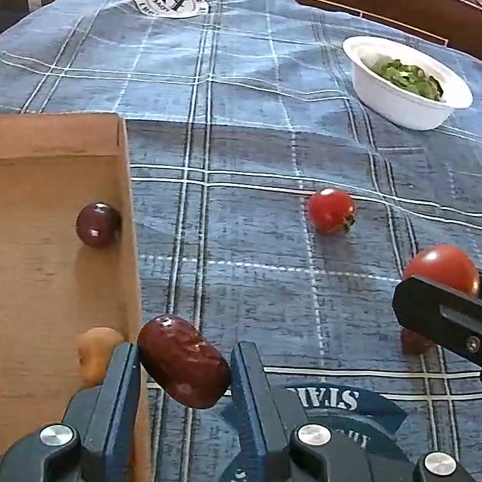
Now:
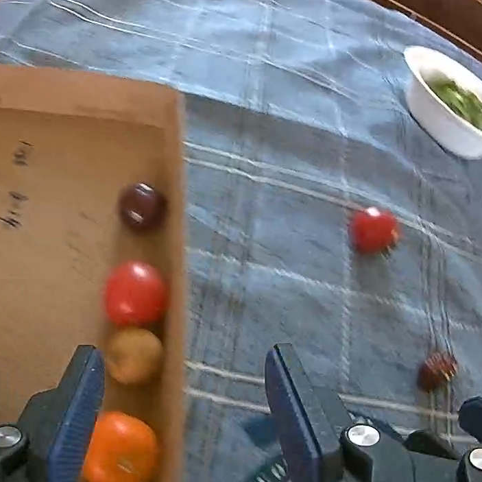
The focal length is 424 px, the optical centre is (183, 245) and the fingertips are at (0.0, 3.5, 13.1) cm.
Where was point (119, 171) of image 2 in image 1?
[76, 197]
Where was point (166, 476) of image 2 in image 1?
[142, 470]
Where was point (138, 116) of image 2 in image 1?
[89, 147]
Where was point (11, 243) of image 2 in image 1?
out of view
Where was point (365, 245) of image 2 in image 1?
[325, 226]
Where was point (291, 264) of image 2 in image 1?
[251, 255]
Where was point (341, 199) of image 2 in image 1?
[296, 189]
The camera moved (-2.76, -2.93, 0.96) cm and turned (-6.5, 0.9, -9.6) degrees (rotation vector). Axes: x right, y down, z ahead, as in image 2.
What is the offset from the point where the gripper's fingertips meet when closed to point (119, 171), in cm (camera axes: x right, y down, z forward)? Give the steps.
Match in image 1: (76, 197)
Lens distortion: small
With the camera's turn undone = (76, 197) rotated by (6.5, -0.9, 9.6) degrees = (80, 129)
Shift in y = 129 - 171 = -42 px
Pixels from centre = 129 - 245 = -116 px
Depth = (focal length × move down - pixels from centre × move ahead) / shift = (424 × (-2.93) - (-116) × 0.96) / (-42) = (-1242.32 - (-111.36)) / (-42) = -1130.96 / (-42) = 26.9 cm
Right of the camera = (x - centre x) × depth / focal length = (119 - 183) × 26.9 / 424 = -4.1 cm
Down from the camera = (y - centre y) × depth / focal length = (171 - 245) × 26.9 / 424 = -4.7 cm
Offset = (right, down, depth) - fingertips = (-4.1, -4.7, 26.9) - (0.0, 3.5, 13.1) = (-4.1, -8.2, 13.8) cm
Would the fingertips close on that exact spot? no
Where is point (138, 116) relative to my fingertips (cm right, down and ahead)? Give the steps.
Match in image 1: (89, 147)
Lens distortion: small
With the camera's turn undone = (89, 147) rotated by (6.5, -0.9, 9.6) degrees = (101, 79)
Shift in x = 101 - 138 = -37 px
Pixels from centre = 101 - 183 = -82 px
Depth = (focal length × move right - pixels from centre × move ahead) / shift = (424 × (-2.76) - (-82) × 0.96) / (-37) = (-1170.24 - (-78.72)) / (-37) = -1091.52 / (-37) = 29.5 cm
Right of the camera ≈ -3.3 cm
Down from the camera ≈ -9.3 cm
Offset = (right, down, depth) - fingertips = (-3.3, -9.3, 29.5) - (0.0, 3.5, 13.1) = (-3.3, -12.8, 16.4) cm
Would the fingertips close on that exact spot? no
